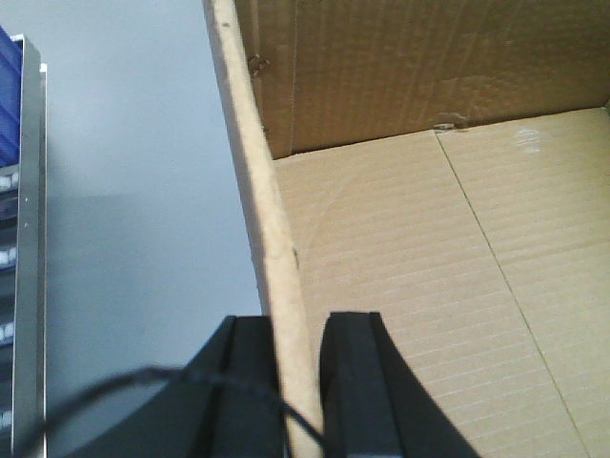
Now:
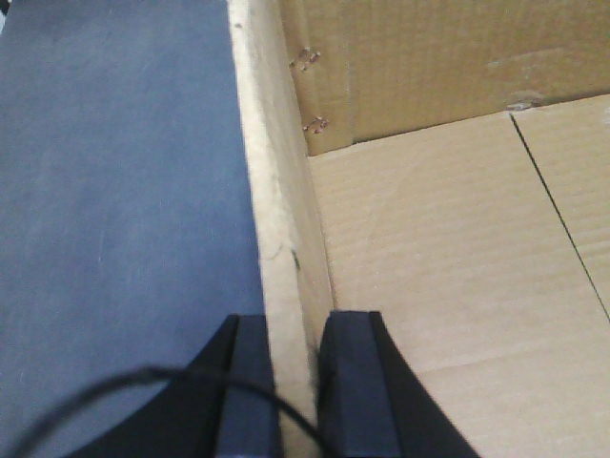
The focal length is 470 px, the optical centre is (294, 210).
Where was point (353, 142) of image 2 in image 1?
[292, 152]
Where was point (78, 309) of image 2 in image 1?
out of view
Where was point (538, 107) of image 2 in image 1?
[459, 129]
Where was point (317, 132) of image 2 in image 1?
hidden
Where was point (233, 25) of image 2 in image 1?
[221, 24]
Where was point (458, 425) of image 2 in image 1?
hidden
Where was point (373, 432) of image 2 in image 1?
on the gripper
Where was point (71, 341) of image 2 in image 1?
out of view
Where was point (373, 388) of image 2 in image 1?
on the gripper
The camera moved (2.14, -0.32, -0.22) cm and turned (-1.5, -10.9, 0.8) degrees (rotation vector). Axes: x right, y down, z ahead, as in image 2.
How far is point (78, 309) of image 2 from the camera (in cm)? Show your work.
Same point in image 1: out of view, so can't triangulate
Depth by eye ≈ 46.1 cm
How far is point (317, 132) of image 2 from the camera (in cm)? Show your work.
Same point in image 1: hidden, so can't triangulate
Depth by eye ≈ 32.6 cm
